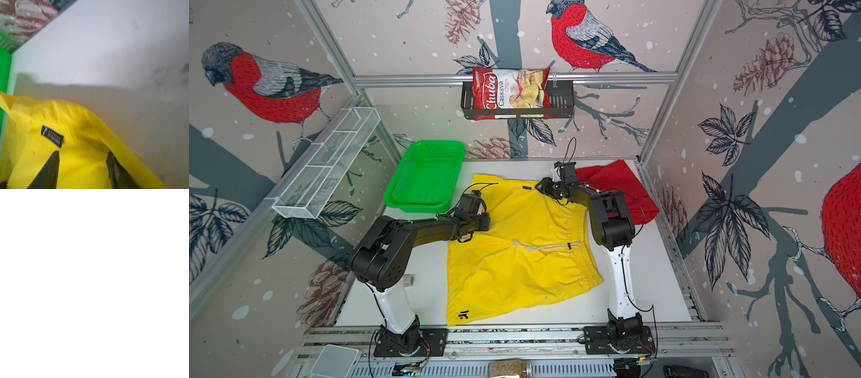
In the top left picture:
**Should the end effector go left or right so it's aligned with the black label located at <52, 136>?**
left

